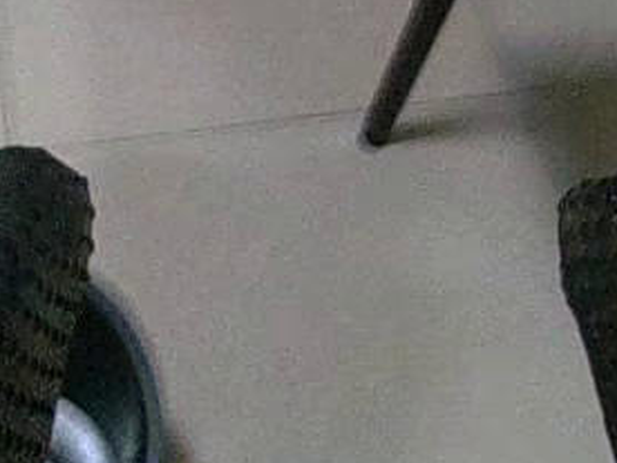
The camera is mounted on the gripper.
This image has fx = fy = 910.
Depth reading at point (468, 88) (centimeters)? Leave out the unit. 91.5
Say whether point (135, 343) is located less than 26 cm from the camera that shot this. (Y/N) N
does point (59, 63) sit closer to the lens than point (108, 323) does
(Y/N) N
distance camera point (381, 153)
Report lengths in centimeters. Leave out the unit. 86.9
From the camera's point of view, is point (559, 83) more than 48 cm away? (Y/N) Y
Could you estimate how far point (285, 329) is from the camera (centimeters)? Leave out the unit. 77.8
I'd like to know the distance between point (559, 83) and point (59, 63). Report lengths in centimeters. Leave out the unit. 50.7
